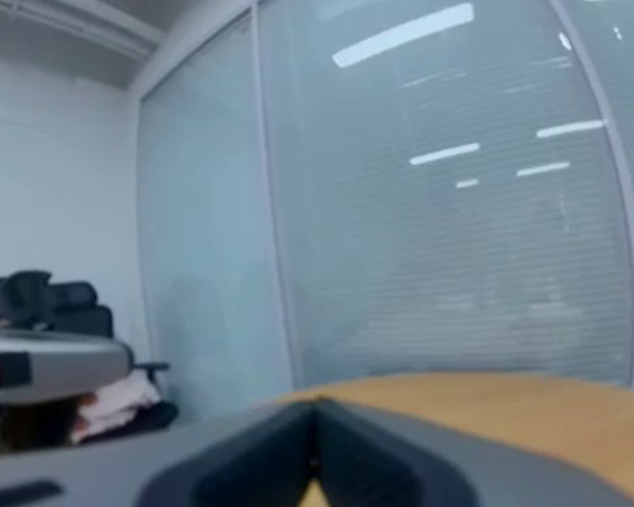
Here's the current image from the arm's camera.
From the viewpoint of this photo, point (385, 120) is 0.83 meters away.
From the viewpoint of this photo, point (572, 190) is 0.57 meters away.
From the viewpoint of this photo, point (142, 40) is 1.54 meters away.
From the viewpoint of this photo, point (197, 296) is 1.32 meters away.
From the viewpoint of this photo, point (112, 82) is 1.72 meters away.
From the viewpoint of this photo, point (148, 53) is 1.64 meters away.
As the crow flies, point (112, 82) to point (148, 53) is 0.38 meters.
